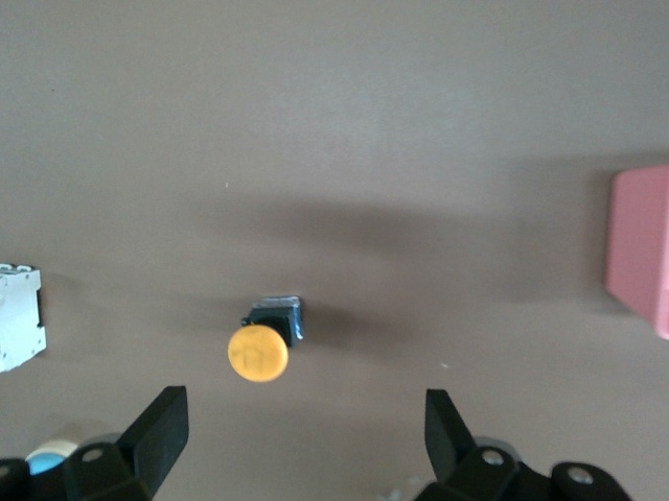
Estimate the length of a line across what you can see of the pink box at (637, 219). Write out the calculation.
Real span ≈ 9.6 cm
Endpoints: (637, 169), (637, 312)
Span in pixels = 312 - 169 = 143 px
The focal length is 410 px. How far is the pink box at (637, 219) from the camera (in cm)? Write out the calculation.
Depth = focal length * real span / span in pixels = 410 * 9.6 / 143 = 27.5 cm
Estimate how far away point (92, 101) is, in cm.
31.2
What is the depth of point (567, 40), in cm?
27.8
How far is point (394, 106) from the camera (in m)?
0.296
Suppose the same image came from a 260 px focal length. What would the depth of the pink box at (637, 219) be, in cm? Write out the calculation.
Depth = focal length * real span / span in pixels = 260 * 9.6 / 143 = 17.5 cm
